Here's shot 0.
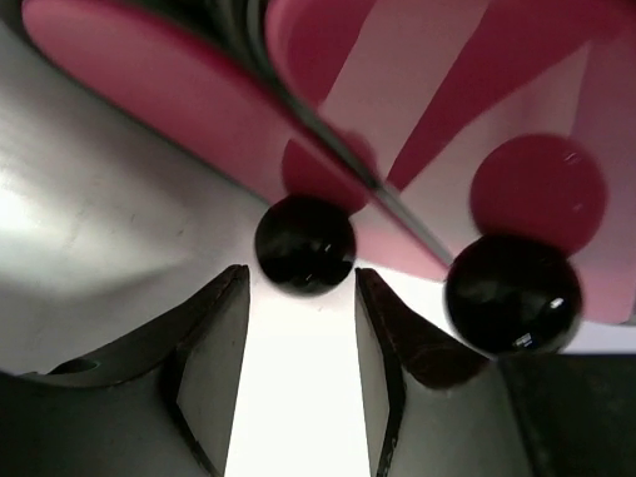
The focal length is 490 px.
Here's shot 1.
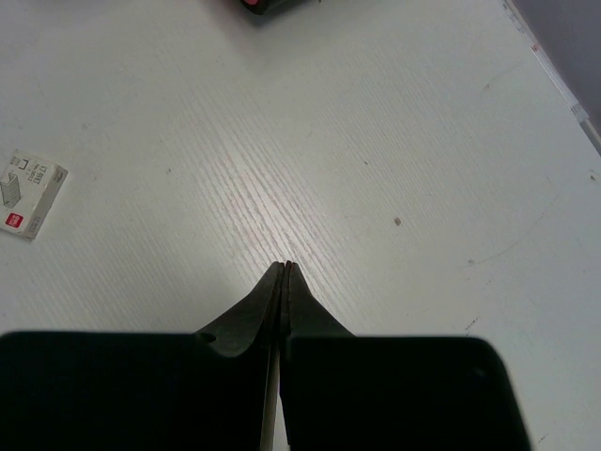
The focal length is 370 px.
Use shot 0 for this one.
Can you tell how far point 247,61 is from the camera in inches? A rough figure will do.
3 in

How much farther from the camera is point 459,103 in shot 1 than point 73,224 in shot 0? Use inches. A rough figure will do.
8 in

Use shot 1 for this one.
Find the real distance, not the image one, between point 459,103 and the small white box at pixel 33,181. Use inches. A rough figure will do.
14 in

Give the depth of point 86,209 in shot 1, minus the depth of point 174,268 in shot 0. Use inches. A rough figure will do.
5 in

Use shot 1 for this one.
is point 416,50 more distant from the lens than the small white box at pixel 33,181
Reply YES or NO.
YES

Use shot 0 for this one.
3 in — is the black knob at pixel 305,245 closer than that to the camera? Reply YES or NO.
NO

